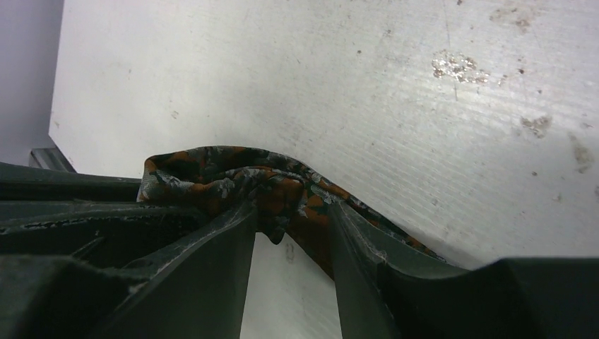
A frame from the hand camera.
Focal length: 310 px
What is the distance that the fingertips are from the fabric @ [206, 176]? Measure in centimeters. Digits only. 4.2
